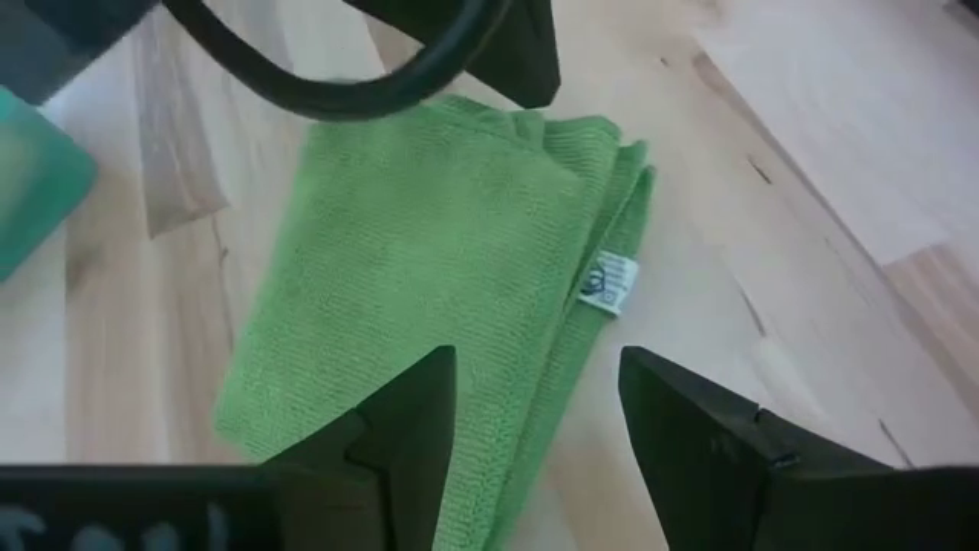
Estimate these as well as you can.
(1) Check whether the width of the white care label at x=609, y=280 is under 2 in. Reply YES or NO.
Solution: YES
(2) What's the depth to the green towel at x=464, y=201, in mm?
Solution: 170 mm
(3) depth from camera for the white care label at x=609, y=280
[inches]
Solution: 7.1 in
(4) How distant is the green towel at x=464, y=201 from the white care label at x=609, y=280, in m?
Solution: 0.060 m
